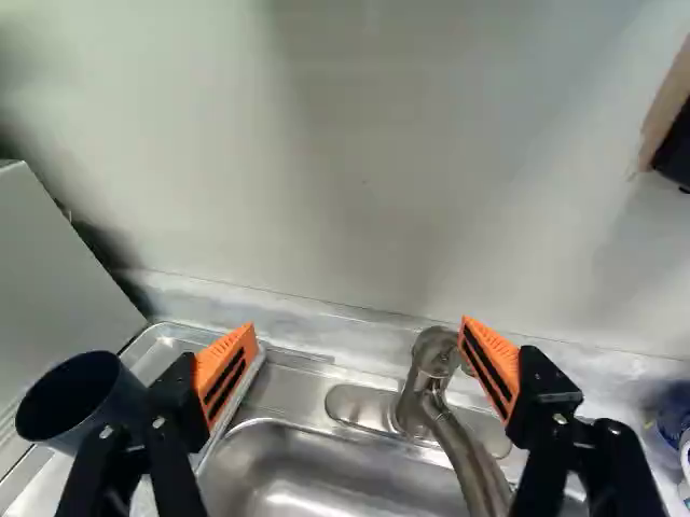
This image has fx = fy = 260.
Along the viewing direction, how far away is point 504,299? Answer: About 13.3 in from the camera.
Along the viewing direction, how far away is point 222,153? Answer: About 11.5 in from the camera.
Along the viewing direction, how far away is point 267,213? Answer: About 13.2 in from the camera.
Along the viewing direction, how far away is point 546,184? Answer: About 9.5 in from the camera.
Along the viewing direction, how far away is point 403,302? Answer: About 15.0 in from the camera.
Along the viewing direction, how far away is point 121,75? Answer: About 10.3 in from the camera.
